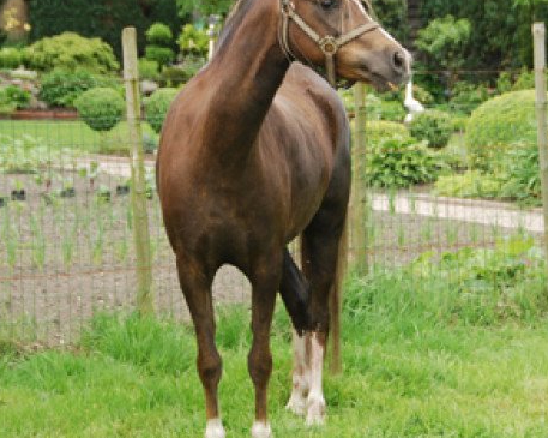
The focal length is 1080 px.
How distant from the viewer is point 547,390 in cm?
559

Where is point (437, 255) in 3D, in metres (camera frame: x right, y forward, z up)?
(1.28, 8.47, -0.28)

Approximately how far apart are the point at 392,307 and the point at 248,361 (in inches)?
90.2

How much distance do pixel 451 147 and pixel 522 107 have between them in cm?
127

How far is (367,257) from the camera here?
7.49m

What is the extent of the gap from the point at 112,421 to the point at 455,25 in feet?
66.0

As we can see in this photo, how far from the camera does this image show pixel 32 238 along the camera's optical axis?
27.8ft

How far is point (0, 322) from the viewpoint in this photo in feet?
20.7

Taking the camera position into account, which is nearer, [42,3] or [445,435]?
[445,435]

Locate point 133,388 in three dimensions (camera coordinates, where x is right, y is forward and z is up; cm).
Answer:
(-71, 551, -86)

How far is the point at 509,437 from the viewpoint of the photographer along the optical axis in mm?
4745

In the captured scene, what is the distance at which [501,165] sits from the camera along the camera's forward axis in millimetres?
11663

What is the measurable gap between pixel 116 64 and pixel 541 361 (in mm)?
18054

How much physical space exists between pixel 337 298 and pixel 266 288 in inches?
46.9

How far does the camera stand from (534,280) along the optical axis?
746 centimetres

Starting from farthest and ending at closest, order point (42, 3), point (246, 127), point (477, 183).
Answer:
point (42, 3), point (477, 183), point (246, 127)

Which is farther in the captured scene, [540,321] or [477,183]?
[477,183]

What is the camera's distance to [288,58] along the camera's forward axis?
4.37m

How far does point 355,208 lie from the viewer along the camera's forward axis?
7.25 metres

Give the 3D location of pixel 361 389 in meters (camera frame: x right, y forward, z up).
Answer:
(0.45, 5.56, -0.87)

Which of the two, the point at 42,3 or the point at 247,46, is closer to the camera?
the point at 247,46

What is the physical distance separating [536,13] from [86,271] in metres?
17.6

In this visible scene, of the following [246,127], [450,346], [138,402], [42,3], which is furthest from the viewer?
[42,3]
